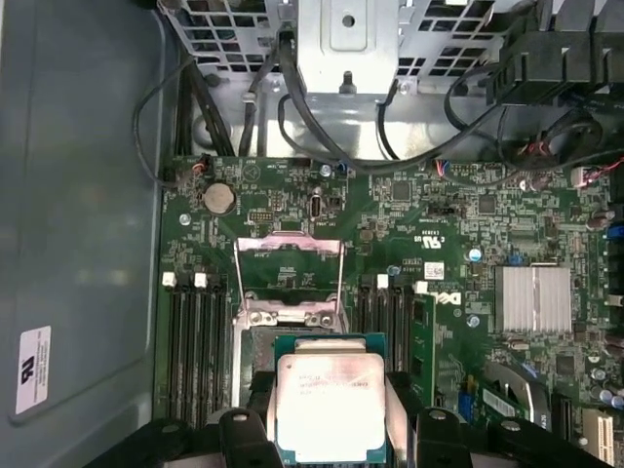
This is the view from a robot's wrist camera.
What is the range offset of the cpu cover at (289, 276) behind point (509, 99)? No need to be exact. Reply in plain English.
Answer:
The gap is 0.05 m.
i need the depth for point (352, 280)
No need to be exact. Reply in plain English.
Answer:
It's about 0.26 m away.
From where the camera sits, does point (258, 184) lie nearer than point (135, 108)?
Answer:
no
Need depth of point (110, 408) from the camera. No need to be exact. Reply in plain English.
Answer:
0.21 m, roughly.
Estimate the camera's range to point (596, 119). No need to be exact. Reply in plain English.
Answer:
Point (596, 119) sits about 0.25 m away.
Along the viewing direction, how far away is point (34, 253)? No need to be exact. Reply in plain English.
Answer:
Point (34, 253) sits about 0.15 m away.
